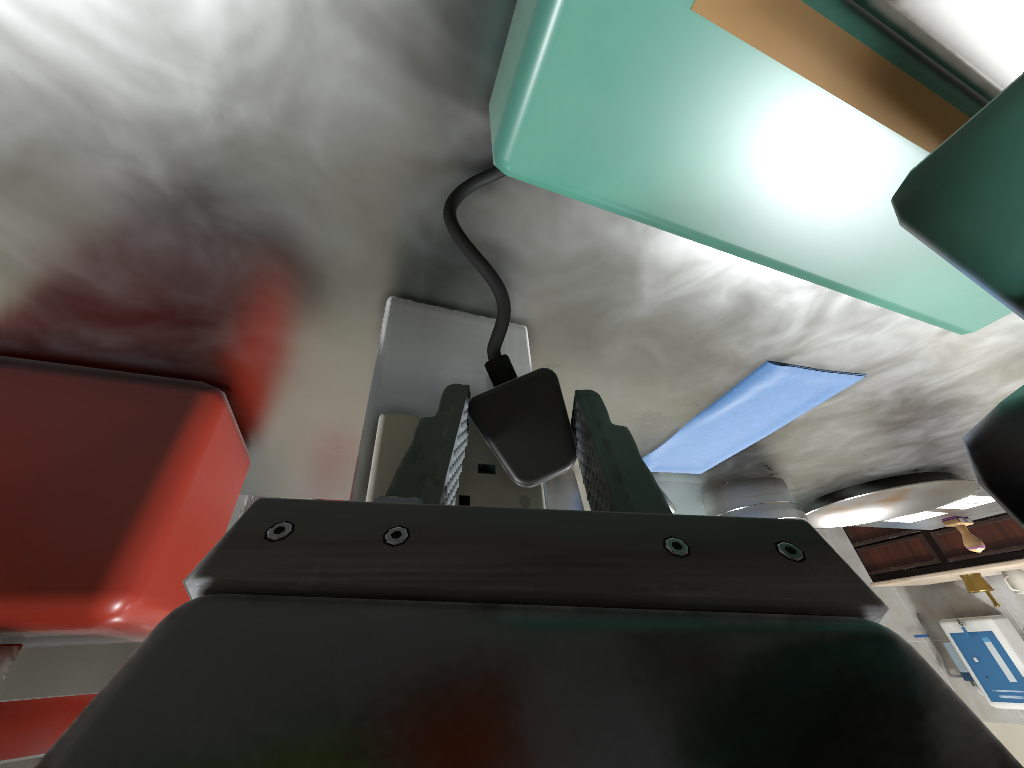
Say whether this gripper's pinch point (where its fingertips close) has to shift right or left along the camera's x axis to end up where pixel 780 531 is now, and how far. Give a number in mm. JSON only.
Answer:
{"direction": "right", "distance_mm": 48}

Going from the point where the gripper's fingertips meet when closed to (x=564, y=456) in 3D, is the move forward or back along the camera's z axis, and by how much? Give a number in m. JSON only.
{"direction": "back", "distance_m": 0.018}

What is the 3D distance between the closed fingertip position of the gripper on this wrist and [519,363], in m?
0.09

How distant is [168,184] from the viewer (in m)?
0.18

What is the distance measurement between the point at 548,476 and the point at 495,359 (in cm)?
5.2

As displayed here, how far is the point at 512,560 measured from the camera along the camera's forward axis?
0.06m

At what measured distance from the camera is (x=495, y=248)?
8.89 inches

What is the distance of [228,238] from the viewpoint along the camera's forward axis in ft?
0.69

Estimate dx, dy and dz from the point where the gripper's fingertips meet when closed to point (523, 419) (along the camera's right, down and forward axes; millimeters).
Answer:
(0, 4, -16)

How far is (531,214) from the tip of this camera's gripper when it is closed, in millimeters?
114

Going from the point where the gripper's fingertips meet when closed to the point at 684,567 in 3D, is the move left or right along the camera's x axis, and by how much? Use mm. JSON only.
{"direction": "right", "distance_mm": 25}

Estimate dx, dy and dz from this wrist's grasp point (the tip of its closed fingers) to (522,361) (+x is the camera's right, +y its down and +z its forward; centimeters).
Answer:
(0.3, -2.5, 9.1)

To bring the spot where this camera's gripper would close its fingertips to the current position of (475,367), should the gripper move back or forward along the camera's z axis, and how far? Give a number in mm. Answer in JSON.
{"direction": "forward", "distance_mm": 74}

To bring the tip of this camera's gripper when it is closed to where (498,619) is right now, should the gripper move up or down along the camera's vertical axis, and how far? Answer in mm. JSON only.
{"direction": "down", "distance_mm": 24}

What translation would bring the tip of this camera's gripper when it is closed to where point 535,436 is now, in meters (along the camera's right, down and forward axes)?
(0.005, 0.010, -0.017)

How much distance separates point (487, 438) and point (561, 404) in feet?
0.10

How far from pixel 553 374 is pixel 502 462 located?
0.132 ft

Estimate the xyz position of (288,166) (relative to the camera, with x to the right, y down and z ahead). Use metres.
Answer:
(-0.107, -0.104, 0.182)

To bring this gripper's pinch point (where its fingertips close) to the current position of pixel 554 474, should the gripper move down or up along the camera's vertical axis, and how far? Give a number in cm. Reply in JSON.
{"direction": "down", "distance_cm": 2.4}

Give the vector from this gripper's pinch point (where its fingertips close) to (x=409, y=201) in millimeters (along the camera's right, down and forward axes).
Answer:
(-58, -106, 36)
